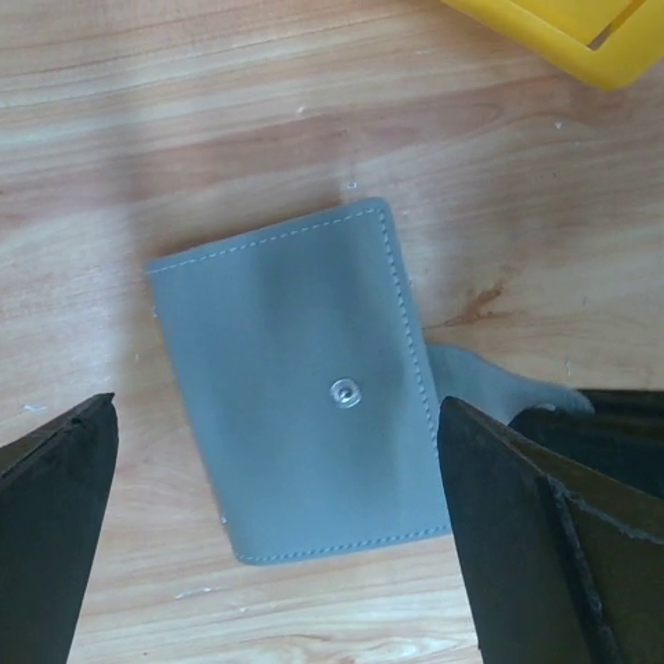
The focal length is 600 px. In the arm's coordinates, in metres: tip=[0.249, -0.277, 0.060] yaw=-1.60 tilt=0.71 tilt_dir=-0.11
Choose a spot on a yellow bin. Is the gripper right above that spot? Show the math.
Yellow bin: pixel (602, 38)
Where the gripper would land: (269, 377)
Error right in the picture: about 0.082 m
Error up in the picture: about 0.094 m
Picture right, in the arm's axes = (cos(yaw), sin(yaw)) = (cos(-1.60), sin(-1.60)) = (-0.029, -1.000)
Picture up, in the arm's axes = (-sin(yaw), cos(yaw)) = (1.000, -0.029)
Move = error right * picture right + error up * picture up = 0.082 * (-0.029, -1.000) + 0.094 * (1.000, -0.029) = (0.092, -0.085) m
New position = tip + move = (0.249, -0.277) + (0.092, -0.085) = (0.341, -0.362) m
Distance to move = sqrt(0.092^2 + (-0.085)^2) = 0.125 m
Lined up (within 0.02 m)? 0.125 >= 0.02, so no
